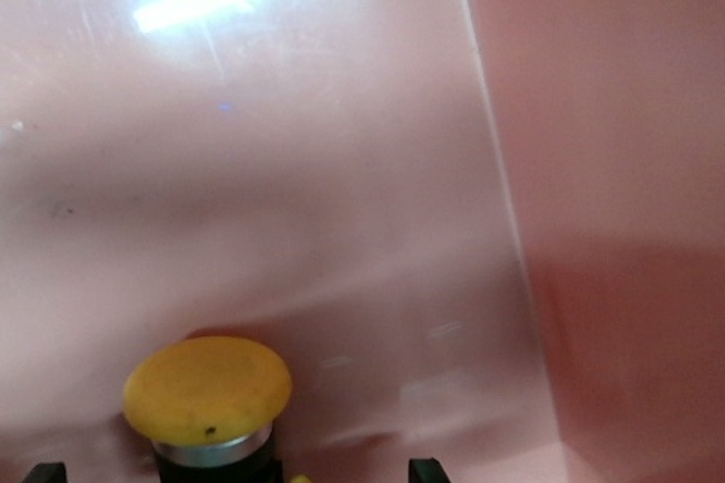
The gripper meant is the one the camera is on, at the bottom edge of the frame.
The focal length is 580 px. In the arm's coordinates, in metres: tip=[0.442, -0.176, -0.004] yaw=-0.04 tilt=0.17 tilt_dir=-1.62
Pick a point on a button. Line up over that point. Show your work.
Button: pixel (211, 465)
Going straight down, the gripper lands at: (240, 476)
Error right in the image ≈ -0.005 m
Error up in the image ≈ 0.021 m
Image right, in the arm's axes = (cos(yaw), sin(yaw)) = (cos(-0.04), sin(-0.04)) = (0.999, -0.040)
Image up, in the arm's axes = (-sin(yaw), cos(yaw)) = (0.040, 0.999)
Move = error right × image right + error up × image up = -0.005 × (0.999, -0.040) + 0.021 × (0.040, 0.999) = (-0.004, 0.021) m
New position = tip + move = (0.442, -0.176) + (-0.004, 0.021) = (0.438, -0.155) m
Distance to move = √((-0.004)² + 0.021²) = 0.021 m
Already lined up (within 0.02 m)? 0.021 ≥ 0.02, so no
